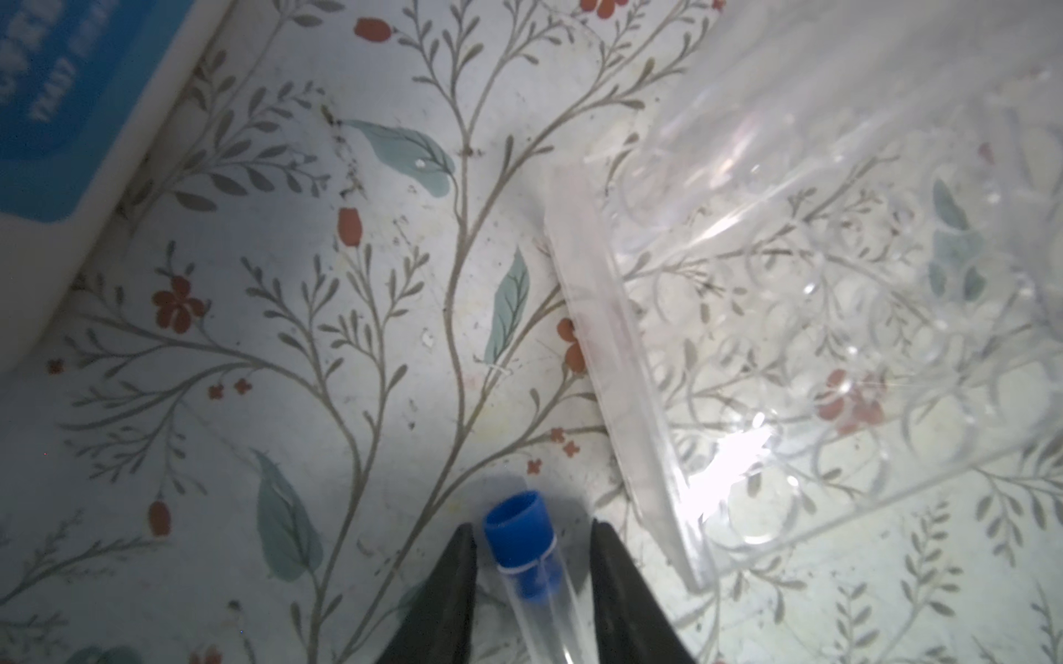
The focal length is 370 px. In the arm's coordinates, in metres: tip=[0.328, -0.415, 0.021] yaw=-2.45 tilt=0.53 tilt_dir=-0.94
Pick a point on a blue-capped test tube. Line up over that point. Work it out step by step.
Blue-capped test tube: at (537, 597)
Spot straight below the gripper: (529, 548)
Error right in the picture: about 0.002 m
Error up in the picture: about -0.012 m
Picture right, in the arm's axes = (cos(yaw), sin(yaw)) = (cos(-2.45), sin(-2.45)) = (-0.770, -0.638)
Picture up, in the arm's axes = (-sin(yaw), cos(yaw)) = (0.638, -0.770)
Move = error right * picture right + error up * picture up = 0.002 * (-0.770, -0.638) + (-0.012) * (0.638, -0.770) = (-0.009, 0.008) m
New position = tip + move = (0.328, -0.415) + (-0.009, 0.008) = (0.319, -0.407) m
Length of the move = sqrt((-0.009)^2 + 0.008^2) = 0.012 m
Lined up before the move (within 0.02 m)? 0.012 < 0.02, so yes
